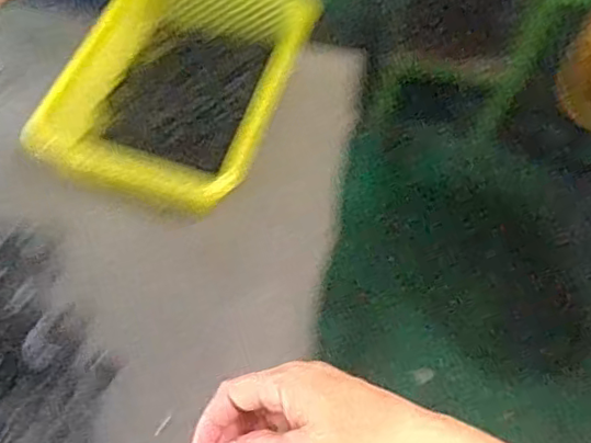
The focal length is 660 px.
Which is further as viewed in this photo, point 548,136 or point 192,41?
point 548,136

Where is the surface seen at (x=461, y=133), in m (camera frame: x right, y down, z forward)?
(0.401, -0.217, 1.659)

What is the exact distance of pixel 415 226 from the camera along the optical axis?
5.628ft

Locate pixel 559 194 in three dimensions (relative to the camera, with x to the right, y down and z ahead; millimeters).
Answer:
(605, -63, 1592)

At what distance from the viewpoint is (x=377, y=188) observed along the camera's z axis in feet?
5.61

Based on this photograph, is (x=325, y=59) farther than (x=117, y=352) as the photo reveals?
Yes

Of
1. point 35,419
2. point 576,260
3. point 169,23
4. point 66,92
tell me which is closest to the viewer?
point 35,419

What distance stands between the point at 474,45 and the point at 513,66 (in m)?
0.13

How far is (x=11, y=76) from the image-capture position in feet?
3.20

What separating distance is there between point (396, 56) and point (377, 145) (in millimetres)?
227

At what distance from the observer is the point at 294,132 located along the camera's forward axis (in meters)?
1.10

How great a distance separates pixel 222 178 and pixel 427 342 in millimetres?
960

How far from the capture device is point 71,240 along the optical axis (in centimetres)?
73.7

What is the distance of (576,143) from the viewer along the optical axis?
1.55 m

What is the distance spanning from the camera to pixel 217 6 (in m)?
0.92

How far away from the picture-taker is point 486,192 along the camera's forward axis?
5.434 feet

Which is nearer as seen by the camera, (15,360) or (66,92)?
(15,360)

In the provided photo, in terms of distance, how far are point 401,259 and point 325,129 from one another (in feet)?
2.09

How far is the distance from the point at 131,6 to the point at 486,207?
1071 millimetres

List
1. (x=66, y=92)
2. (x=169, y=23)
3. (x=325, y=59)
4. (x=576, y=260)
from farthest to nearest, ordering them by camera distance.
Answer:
1. (x=576, y=260)
2. (x=325, y=59)
3. (x=169, y=23)
4. (x=66, y=92)

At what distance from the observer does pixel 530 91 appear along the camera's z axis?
1.55 meters

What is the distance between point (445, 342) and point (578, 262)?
0.34m

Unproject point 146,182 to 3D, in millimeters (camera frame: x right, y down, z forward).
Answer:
(-167, -44, 723)
